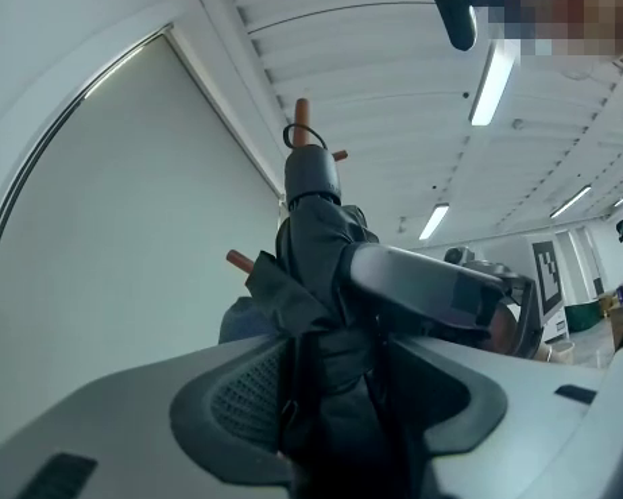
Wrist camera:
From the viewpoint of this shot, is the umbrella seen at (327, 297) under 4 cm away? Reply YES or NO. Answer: NO
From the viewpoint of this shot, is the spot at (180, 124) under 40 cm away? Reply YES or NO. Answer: NO
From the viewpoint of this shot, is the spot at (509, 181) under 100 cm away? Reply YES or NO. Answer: NO
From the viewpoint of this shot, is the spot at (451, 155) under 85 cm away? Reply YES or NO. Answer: NO
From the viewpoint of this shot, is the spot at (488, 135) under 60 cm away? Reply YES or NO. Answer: NO
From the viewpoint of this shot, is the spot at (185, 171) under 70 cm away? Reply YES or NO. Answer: NO
